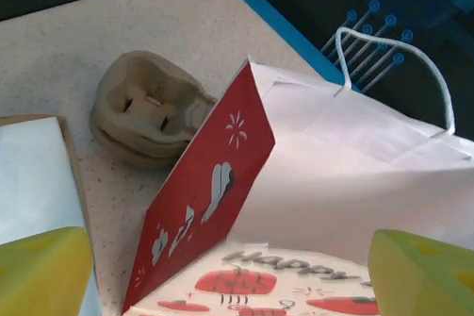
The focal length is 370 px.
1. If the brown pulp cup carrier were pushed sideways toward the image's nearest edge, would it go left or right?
Left
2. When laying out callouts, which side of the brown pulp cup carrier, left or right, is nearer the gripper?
Right
